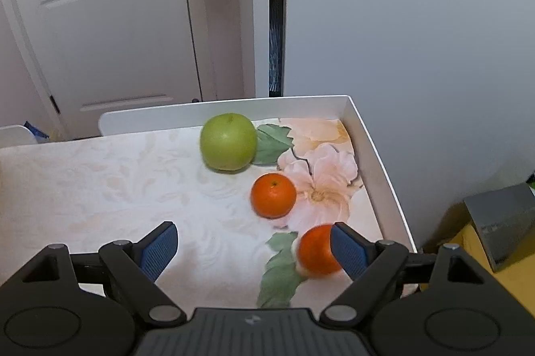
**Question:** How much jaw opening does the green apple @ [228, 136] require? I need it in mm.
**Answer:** around 50 mm

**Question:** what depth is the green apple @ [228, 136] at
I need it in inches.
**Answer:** around 10.0 in

